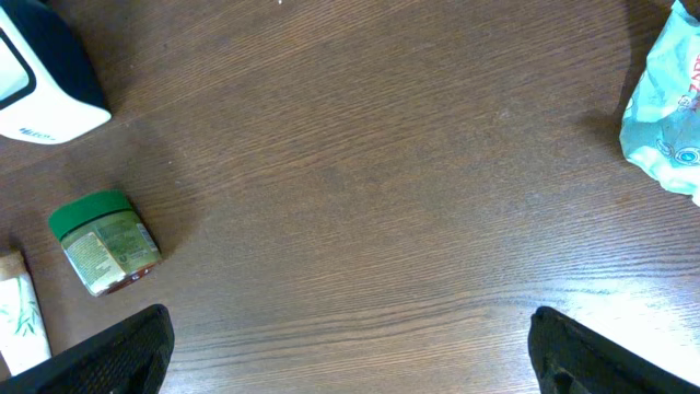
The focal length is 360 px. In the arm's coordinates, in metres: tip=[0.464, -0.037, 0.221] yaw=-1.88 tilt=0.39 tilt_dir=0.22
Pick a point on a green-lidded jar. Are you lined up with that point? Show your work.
Green-lidded jar: at (111, 250)
Where the gripper would land: (399, 212)
Gap right in the picture ≈ -0.253 m
Gap up in the picture ≈ -0.036 m
Picture right, in the arm's axes = (cos(yaw), sin(yaw)) = (cos(-1.88), sin(-1.88)) = (-0.304, -0.953)
Picture up, in the arm's axes = (-sin(yaw), cos(yaw)) = (0.953, -0.304)
Move = gap right × picture right + gap up × picture up = -0.253 × (-0.304, -0.953) + (-0.036) × (0.953, -0.304) = (0.043, 0.252) m
New position = tip + move = (0.464, -0.037) + (0.043, 0.252) = (0.507, 0.215) m
Length of the move = √(0.043² + 0.252²) = 0.256 m
Lined up (within 0.02 m)? 0.256 ≥ 0.02, so no
